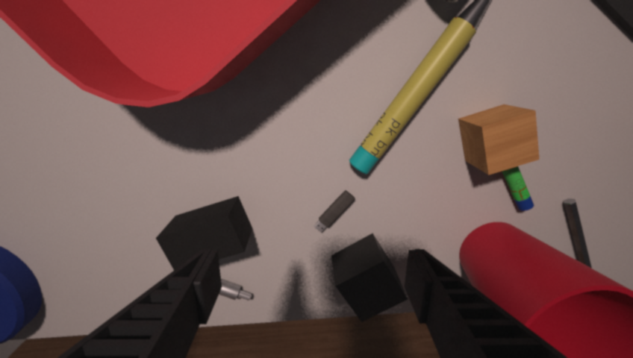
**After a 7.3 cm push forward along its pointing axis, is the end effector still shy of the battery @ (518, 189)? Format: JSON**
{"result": true}

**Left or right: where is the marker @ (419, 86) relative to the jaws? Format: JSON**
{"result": "right"}

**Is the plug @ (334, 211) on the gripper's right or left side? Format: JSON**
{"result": "right"}

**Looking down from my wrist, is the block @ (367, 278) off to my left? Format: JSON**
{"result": false}

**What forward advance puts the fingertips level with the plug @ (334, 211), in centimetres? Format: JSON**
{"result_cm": 12.2}

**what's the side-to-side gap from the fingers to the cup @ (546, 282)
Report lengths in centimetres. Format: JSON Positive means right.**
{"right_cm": 12.5}

